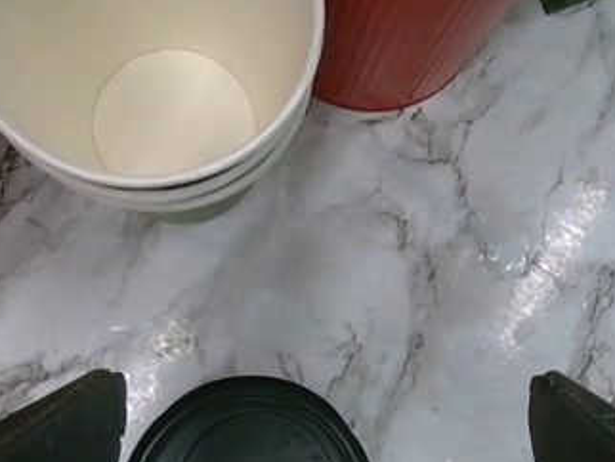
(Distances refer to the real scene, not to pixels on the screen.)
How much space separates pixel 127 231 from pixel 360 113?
0.113 metres

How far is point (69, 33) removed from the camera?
0.244 metres

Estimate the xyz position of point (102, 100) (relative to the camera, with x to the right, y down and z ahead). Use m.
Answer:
(-0.075, -0.048, 0.287)

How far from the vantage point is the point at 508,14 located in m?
0.349

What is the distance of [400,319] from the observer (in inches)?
12.69

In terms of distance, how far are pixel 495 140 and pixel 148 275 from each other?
164mm

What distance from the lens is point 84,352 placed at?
310 mm

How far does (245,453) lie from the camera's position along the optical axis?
27.4 centimetres

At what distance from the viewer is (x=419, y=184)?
13.10 inches

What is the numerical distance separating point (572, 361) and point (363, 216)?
11.4cm

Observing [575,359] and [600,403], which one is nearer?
[600,403]

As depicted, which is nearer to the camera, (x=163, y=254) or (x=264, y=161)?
(x=264, y=161)

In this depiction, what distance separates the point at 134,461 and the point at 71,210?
0.112 metres

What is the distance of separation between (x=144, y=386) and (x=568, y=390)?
218mm

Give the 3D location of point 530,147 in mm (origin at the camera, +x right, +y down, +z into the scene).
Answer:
(102, -38, 340)

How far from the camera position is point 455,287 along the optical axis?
12.87 inches

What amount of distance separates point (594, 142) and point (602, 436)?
0.266m

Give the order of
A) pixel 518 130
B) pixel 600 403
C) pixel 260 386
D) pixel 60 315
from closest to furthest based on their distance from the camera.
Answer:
pixel 600 403
pixel 260 386
pixel 60 315
pixel 518 130

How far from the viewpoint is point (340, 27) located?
26.2 cm

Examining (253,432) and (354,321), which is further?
(354,321)

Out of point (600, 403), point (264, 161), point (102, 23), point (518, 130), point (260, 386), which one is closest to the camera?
point (600, 403)

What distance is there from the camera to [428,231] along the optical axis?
0.330 metres

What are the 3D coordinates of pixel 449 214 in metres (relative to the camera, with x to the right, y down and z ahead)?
(0.063, -0.007, 0.332)
